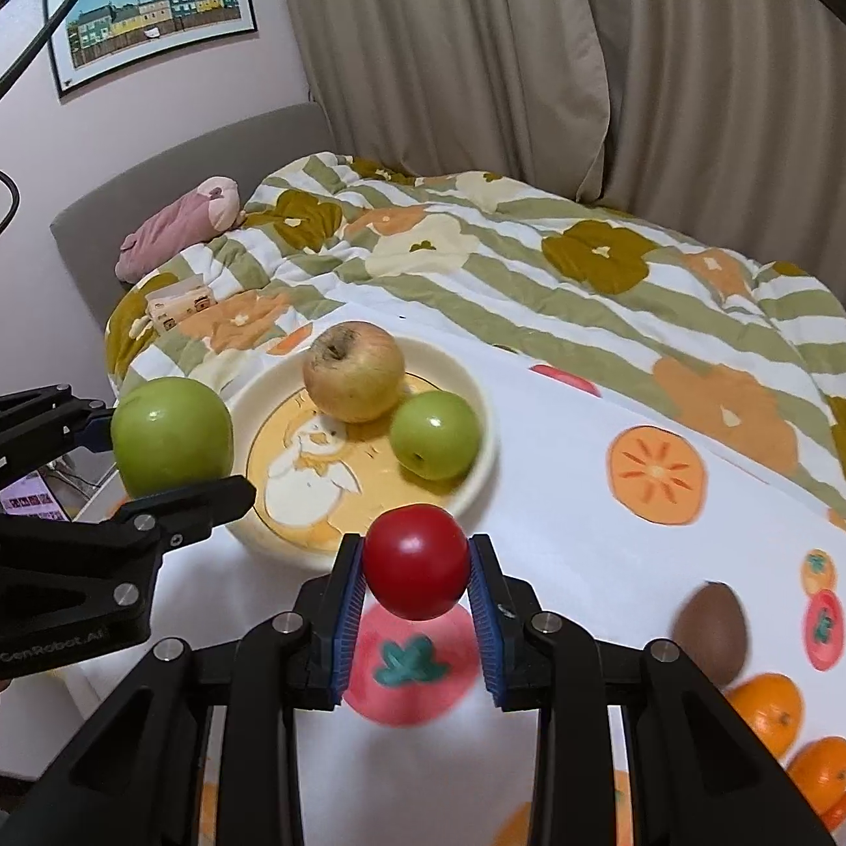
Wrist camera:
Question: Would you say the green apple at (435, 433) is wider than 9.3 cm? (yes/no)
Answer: No

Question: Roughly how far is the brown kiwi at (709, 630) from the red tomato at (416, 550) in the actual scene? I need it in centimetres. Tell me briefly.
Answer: Around 17.2 cm, point to point.

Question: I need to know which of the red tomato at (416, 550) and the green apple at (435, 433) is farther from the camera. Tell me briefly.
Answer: the green apple

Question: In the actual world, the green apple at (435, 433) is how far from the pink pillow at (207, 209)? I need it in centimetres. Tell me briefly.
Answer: Roughly 96.7 cm in a straight line.

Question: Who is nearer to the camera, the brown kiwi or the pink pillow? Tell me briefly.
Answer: The brown kiwi.

